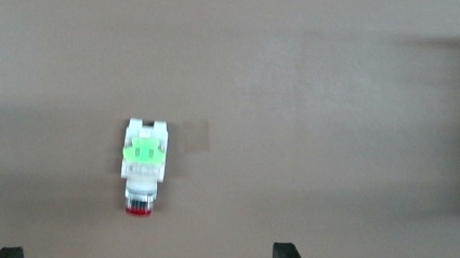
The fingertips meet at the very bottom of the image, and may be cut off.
### How far should I advance the hand so its fingertips are level with the red button at 143,165?
around 19.6 centimetres

### Where's the red button at 143,165 relative to the claw, left or right?
left

